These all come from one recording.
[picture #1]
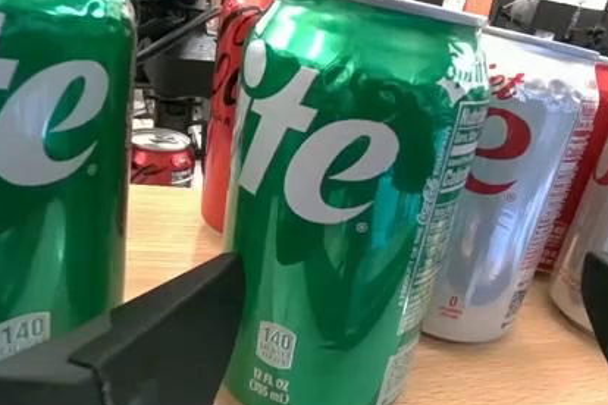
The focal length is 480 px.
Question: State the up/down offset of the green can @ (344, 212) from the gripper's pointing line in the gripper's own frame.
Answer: Up by 1.2 cm

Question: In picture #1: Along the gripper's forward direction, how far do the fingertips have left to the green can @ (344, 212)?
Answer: 0.9 cm

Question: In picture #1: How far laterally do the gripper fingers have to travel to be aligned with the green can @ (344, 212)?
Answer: Left by 1.6 cm

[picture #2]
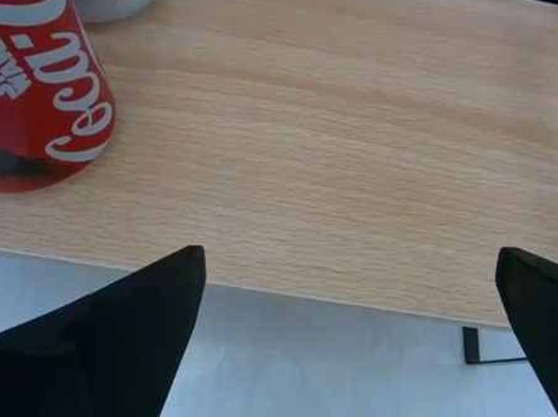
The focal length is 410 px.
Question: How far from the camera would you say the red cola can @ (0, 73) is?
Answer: 10.1 cm

